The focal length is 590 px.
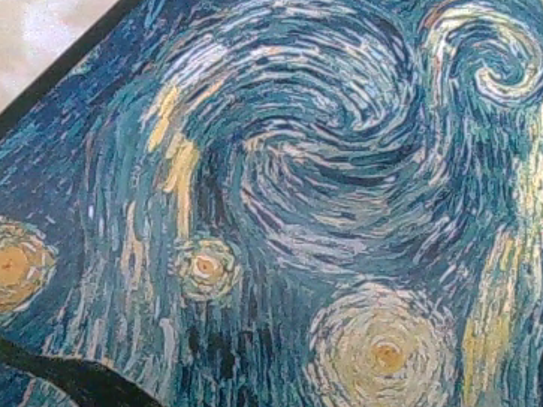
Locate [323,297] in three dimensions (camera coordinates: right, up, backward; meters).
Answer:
(0.010, -0.019, -0.118)

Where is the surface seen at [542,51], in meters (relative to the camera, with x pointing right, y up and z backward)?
(0.070, 0.039, -0.154)

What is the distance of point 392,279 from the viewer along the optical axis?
123mm

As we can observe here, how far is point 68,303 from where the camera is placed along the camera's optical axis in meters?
0.106

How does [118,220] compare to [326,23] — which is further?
[326,23]

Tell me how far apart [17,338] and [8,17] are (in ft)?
0.508

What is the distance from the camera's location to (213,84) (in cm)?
12.9

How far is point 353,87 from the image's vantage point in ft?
0.449

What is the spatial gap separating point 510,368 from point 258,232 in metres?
0.060

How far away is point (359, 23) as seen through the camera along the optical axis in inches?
5.66

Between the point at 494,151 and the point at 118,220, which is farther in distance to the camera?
the point at 494,151

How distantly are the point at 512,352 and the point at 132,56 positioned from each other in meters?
0.102

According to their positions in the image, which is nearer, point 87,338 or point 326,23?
point 87,338

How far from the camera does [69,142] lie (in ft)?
0.383

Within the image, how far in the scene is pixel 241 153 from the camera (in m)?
0.125

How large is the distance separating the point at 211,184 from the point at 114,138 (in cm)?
2.2

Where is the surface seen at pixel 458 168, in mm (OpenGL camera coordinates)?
(43, 8, -136)

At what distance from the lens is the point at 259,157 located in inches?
4.93

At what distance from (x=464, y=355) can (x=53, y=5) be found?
0.625 ft

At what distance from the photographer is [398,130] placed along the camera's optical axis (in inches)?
5.34
